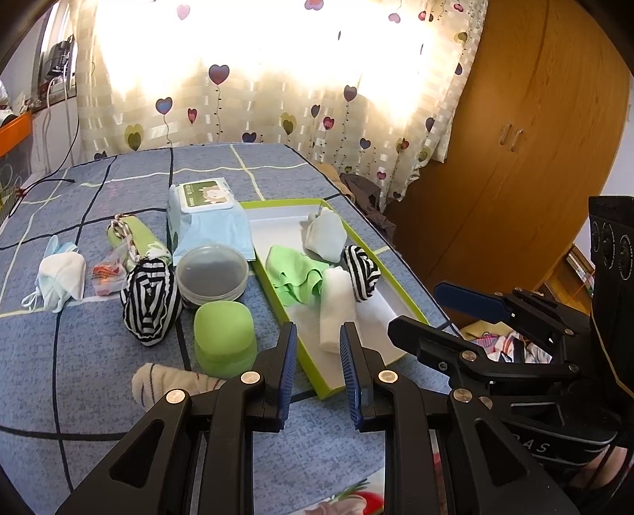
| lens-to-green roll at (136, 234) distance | 24.7 centimeters |
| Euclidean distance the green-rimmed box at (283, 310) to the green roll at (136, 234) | 20.8 centimeters |
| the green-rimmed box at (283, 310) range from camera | 23.5 centimeters |
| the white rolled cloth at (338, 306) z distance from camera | 26.3 centimeters |
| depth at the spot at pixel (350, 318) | 25.8 centimeters |
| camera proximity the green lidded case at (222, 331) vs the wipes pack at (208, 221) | The green lidded case |
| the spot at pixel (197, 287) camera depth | 19.6 centimeters |
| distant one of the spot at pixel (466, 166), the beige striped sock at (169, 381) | The spot at pixel (466, 166) |
